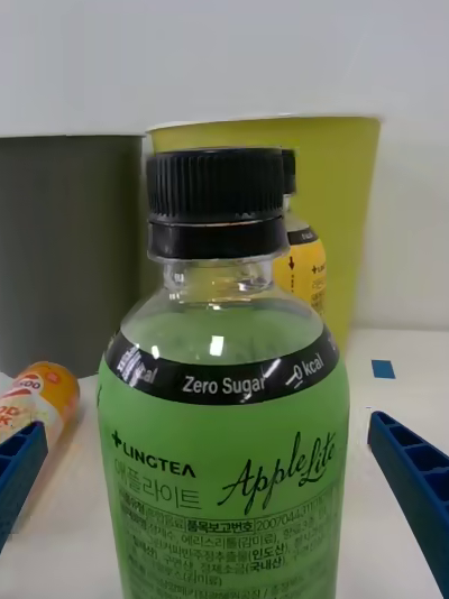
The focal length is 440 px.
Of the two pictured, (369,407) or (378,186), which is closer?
(369,407)

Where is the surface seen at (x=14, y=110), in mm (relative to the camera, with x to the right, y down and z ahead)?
(-234, -211, 479)

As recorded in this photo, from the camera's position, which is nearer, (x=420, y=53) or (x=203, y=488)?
(x=203, y=488)

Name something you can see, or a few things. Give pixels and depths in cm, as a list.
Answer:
- green-label plastic bottle [227, 481]: 8.5 cm
- gray bin [53, 246]: 37.3 cm
- light green bin [338, 200]: 33.9 cm
- yellow-label bottle [305, 260]: 21.1 cm
- orange-and-white can [24, 403]: 29.1 cm

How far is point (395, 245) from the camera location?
0.488m

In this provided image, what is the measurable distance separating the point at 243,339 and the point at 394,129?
1.417ft

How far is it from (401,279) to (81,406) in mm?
365

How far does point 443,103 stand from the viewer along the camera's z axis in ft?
1.411

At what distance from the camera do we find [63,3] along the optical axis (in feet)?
1.420

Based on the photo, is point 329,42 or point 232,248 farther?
point 329,42

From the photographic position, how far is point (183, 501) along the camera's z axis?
87mm

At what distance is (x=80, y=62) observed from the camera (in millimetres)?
452

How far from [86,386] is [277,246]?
365 millimetres

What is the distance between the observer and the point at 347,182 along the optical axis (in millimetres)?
337

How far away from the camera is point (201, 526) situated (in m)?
0.089

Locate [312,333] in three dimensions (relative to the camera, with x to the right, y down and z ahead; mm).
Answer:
(19, 7, 95)

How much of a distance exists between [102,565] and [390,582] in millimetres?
148

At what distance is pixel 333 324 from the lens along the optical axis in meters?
0.385
